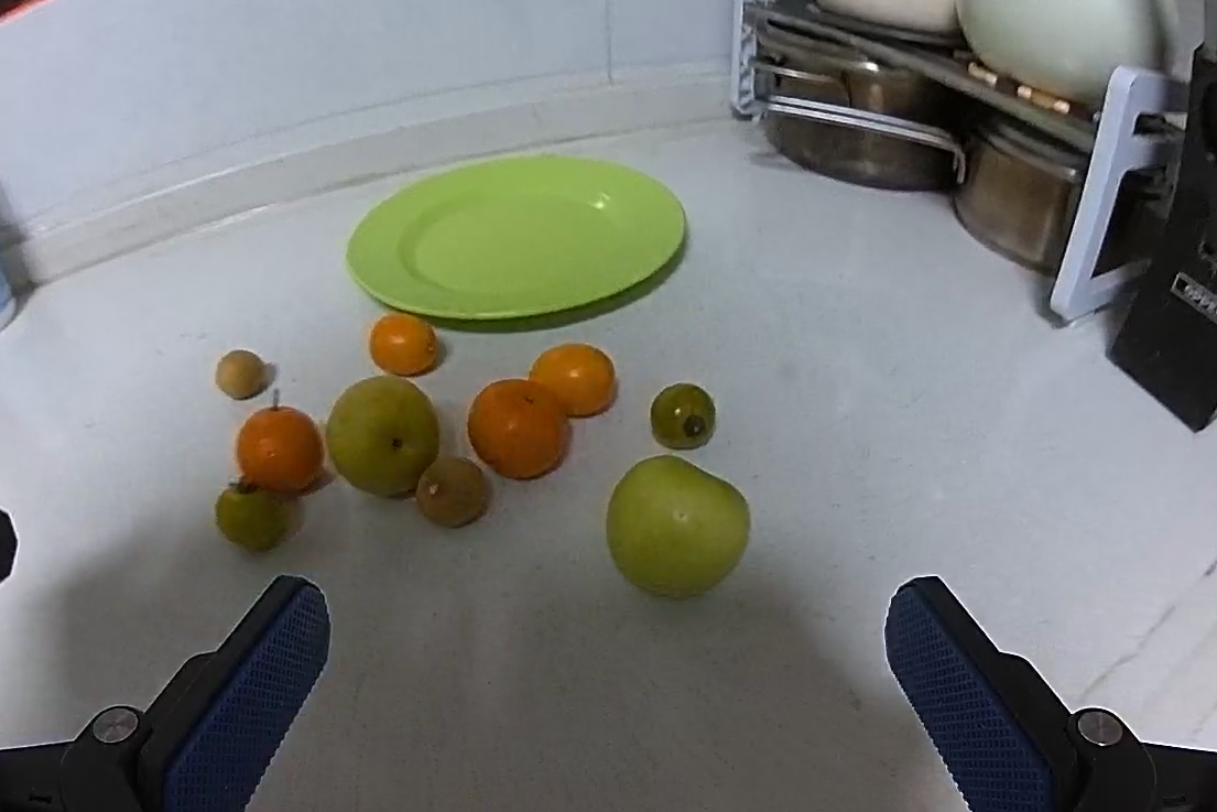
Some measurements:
If x were measured leftward from the right edge, which of the small green fruit near 254,513 and the image centre would have the higher x, the object or the centre?
The object.
To put the large yellow-green fruit near 383,435 at the image centre by turning the camera, should the camera turn left or right?
Left.
Taking horizontal pixel position as a number rising toward the right, does the stemmed orange near 279,447 score lower than the green apple?
Yes.
For someone behind the camera facing the same way, is the pot rack near 1024,105 on their left-hand side?
No.
Once the photo is flipped left to right, which side of the frame holds the pot rack near 1024,105, left or right?
Left.
